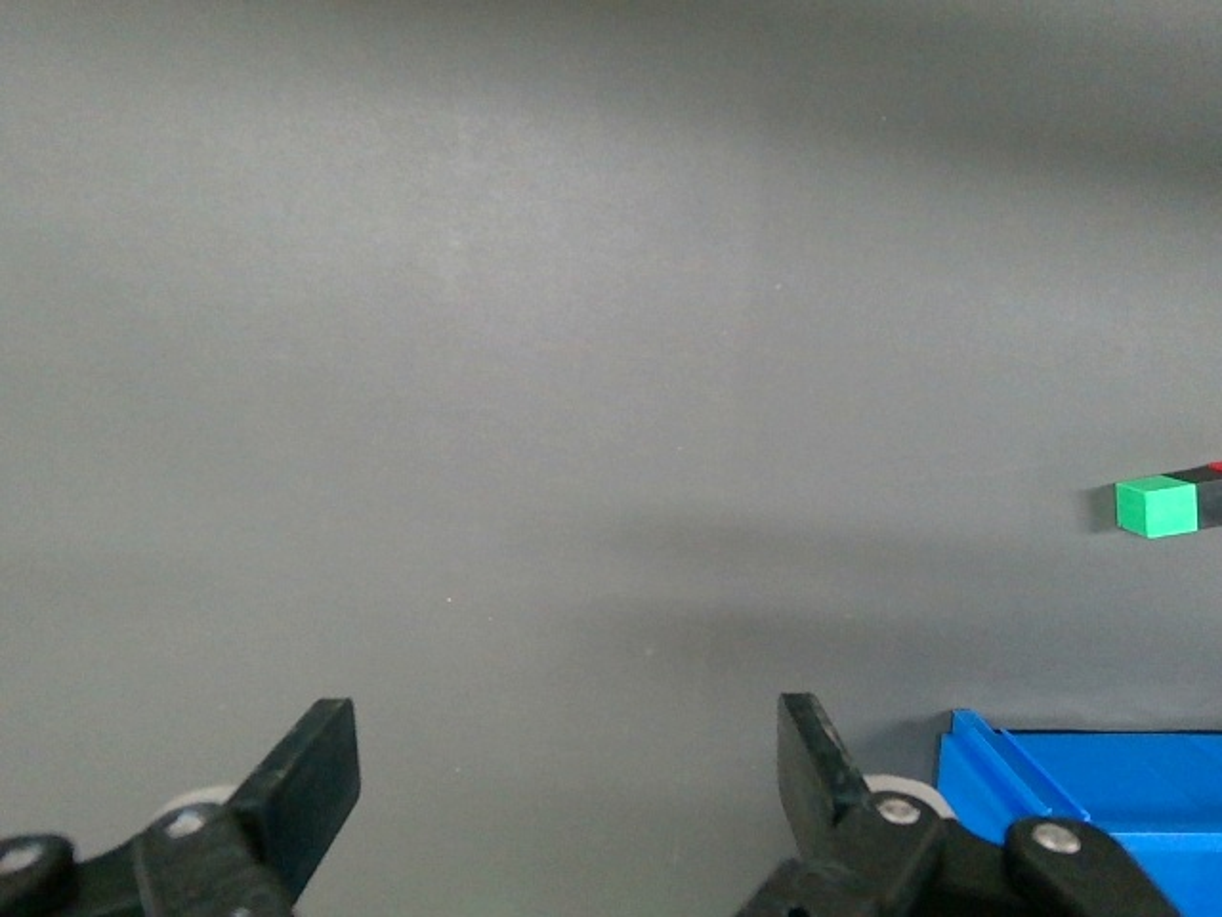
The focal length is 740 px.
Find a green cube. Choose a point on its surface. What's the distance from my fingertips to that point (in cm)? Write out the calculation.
Where the fingertips would meet: pixel (570, 746), depth ≈ 16.4 cm
Green cube: pixel (1156, 507), depth ≈ 52.4 cm
Forward = object depth - fingertip depth = 52.4 - 16.4 = 36.0 cm
Right of the fingertips ≈ 39.6 cm
Down from the fingertips ≈ -3.3 cm
Total distance = sqrt(forward^2 + right^2 + down^2) = sqrt(36.0^2 + 39.6^2 + (-3.3)^2) = 53.6 cm
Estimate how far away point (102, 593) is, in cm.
56.8
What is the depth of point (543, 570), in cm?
56.9
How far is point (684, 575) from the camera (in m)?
0.568
